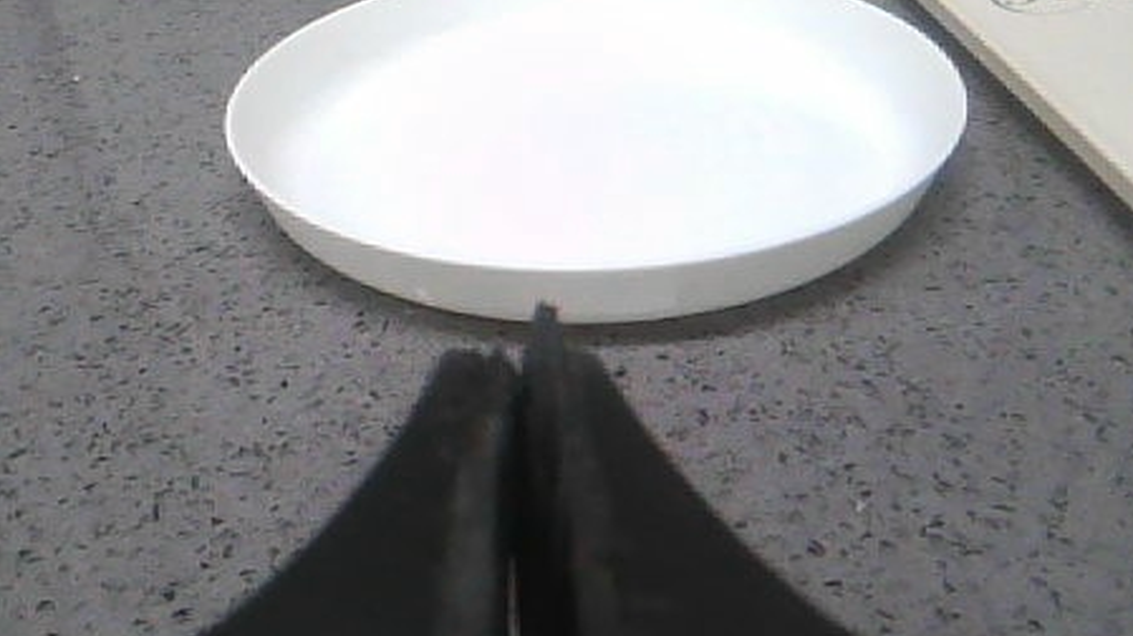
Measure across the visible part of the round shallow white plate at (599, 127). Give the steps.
Physical size: about 17.1 cm
Opposite edges: (231, 158), (965, 125)
Size in pixels = sqrt((965 - 231)^2 + (158 - 125)^2) = 735 px
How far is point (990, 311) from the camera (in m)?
0.254
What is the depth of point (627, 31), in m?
0.392
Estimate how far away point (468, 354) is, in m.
0.116
